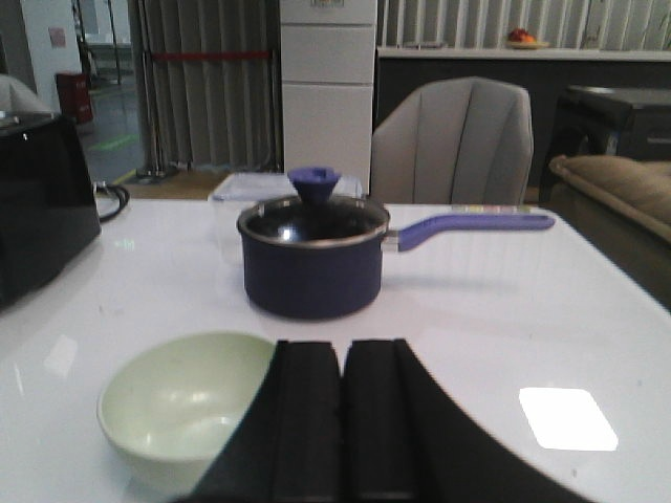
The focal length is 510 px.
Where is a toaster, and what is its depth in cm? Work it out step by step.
Pixel: (49, 220)
Opposite edges: (50, 113), (50, 280)
Size in the image = 280 - 113 = 167 px
Actual size ≈ 21.0 cm
Distance from the camera = focal length × actual size / size in the image = 510 × 21.0 / 167 = 64.1 cm
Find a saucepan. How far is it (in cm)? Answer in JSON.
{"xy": [312, 243], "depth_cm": 53.6}
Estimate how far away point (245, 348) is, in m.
0.425
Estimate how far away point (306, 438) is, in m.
0.084
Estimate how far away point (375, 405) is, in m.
0.095
